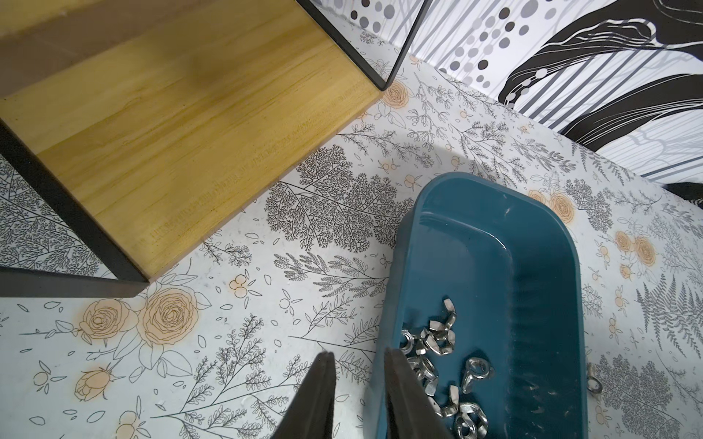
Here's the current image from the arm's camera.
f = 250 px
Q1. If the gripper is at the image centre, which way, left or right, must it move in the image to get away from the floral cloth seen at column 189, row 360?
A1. Right.

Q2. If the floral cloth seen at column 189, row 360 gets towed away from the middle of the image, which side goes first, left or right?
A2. Left.

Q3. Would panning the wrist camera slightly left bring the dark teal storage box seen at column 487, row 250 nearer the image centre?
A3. No.

